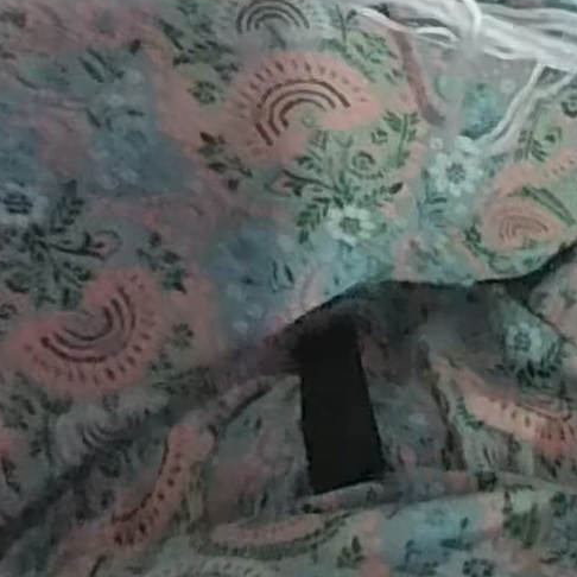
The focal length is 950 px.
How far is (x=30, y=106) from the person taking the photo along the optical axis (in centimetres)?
42.8

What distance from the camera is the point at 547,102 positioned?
41.2cm

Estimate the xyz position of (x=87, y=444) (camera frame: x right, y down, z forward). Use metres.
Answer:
(-0.087, 0.068, 0.451)

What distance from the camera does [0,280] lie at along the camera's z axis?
43.6 centimetres

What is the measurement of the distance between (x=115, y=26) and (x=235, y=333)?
0.152 m

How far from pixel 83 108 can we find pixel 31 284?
0.080 m

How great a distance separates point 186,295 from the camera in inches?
18.05

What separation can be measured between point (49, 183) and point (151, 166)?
44 millimetres

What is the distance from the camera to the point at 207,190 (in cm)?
44.4

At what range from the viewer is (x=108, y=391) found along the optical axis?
45.1cm

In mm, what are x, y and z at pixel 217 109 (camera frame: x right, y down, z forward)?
(-32, -82, 435)

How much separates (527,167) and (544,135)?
0.061 ft

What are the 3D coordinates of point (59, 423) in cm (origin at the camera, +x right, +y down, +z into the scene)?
(-9.8, 5.8, 44.7)

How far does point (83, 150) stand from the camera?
0.434 m

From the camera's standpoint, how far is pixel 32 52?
42.5cm

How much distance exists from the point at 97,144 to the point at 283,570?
0.667 feet

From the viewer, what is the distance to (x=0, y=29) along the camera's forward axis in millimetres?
424
